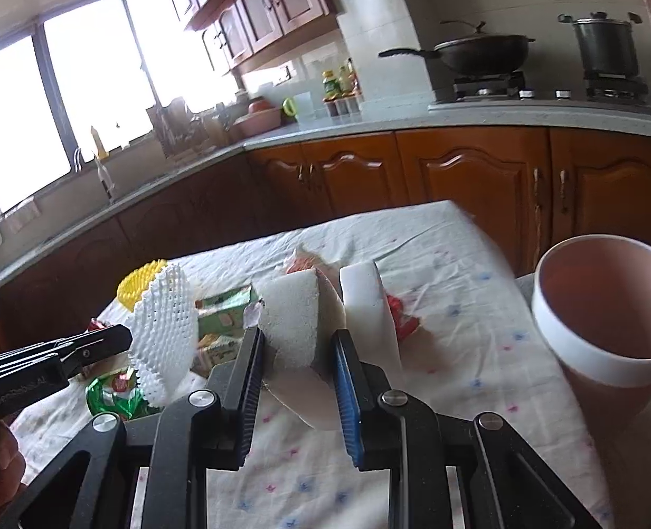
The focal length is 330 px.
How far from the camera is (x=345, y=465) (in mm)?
201

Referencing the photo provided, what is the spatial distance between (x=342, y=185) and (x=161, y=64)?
1.637 m

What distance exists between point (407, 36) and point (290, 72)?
1038 millimetres

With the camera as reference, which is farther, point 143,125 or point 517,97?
point 143,125

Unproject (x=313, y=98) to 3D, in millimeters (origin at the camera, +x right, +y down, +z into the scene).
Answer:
(-51, -908, 1623)

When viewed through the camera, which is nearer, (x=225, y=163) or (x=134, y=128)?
(x=225, y=163)

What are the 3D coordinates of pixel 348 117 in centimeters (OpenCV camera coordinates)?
(10.2, -58.2, 120.9)

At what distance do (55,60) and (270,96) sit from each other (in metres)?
1.544

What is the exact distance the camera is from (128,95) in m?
1.590

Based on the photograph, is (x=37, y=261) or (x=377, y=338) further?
(x=37, y=261)

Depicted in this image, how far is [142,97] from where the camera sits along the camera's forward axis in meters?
1.658

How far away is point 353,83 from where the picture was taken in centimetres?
141.5

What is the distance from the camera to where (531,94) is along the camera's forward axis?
628mm

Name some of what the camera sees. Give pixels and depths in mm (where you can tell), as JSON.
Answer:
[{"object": "white foam block", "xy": [293, 319], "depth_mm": 120}, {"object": "pink bin", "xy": [615, 308]}]

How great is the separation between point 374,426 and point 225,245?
1.582 m

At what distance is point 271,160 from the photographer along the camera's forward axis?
55.67 inches

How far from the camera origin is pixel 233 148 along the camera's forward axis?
1558 mm

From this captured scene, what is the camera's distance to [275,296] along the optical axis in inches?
5.09
